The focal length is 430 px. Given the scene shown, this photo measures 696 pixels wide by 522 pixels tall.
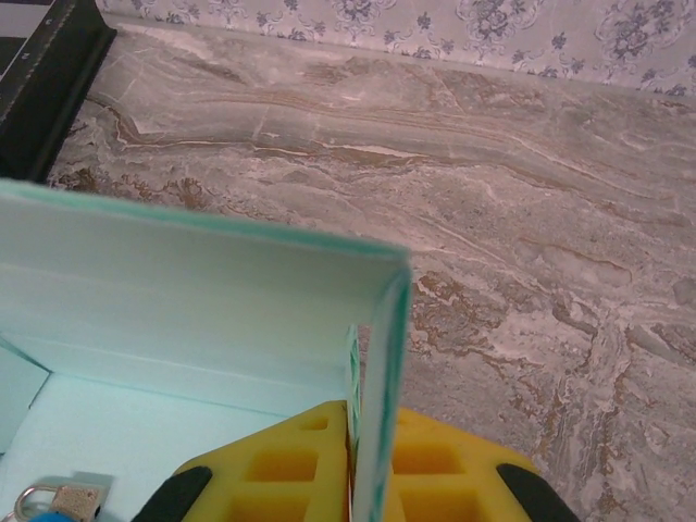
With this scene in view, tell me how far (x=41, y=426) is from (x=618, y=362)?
279mm

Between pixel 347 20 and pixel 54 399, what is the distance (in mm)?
350

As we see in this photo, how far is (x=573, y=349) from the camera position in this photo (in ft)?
0.73

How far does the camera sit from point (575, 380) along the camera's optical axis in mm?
214

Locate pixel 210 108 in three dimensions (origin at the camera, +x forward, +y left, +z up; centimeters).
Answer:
(30.7, 10.1, 11.1)

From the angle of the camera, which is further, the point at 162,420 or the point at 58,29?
the point at 58,29

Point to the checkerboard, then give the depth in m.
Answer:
(54, 76), 0.274 m

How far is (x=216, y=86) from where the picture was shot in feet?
1.05

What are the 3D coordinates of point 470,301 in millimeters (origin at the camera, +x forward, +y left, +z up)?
(234, -67, -22)

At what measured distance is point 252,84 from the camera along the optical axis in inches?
12.76

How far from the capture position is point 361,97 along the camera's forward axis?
32.3cm

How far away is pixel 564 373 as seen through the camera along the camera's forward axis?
0.707 feet

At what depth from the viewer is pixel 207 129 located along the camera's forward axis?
11.58 inches

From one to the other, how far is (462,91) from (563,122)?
0.264 feet

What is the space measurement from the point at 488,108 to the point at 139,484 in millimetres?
325

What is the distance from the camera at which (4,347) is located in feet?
0.56

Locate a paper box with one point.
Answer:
(163, 315)

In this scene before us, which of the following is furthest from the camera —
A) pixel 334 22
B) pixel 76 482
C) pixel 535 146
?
pixel 334 22

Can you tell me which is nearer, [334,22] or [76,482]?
[76,482]
